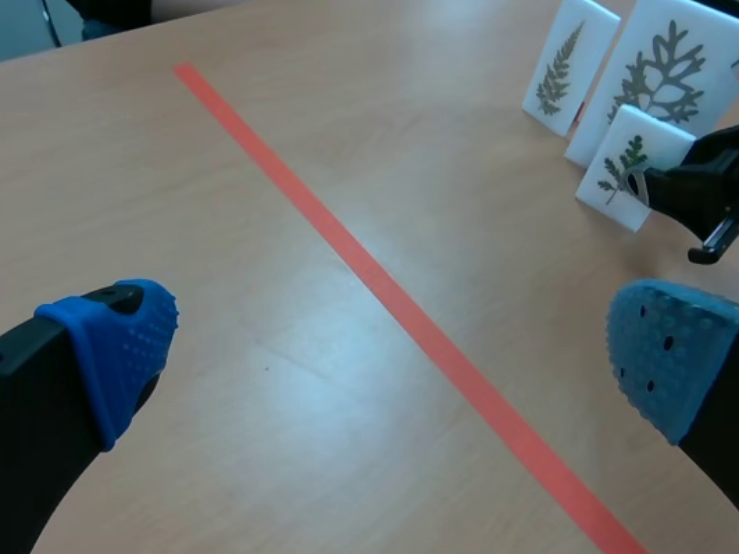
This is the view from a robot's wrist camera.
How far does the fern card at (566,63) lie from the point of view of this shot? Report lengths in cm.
48.9 cm
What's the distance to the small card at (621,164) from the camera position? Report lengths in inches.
16.6 in
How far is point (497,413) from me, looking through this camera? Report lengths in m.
0.332 m
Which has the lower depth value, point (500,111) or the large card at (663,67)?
The large card at (663,67)
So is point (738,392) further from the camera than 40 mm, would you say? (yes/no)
Yes
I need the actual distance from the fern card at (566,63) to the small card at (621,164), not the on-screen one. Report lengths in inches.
5.0 in
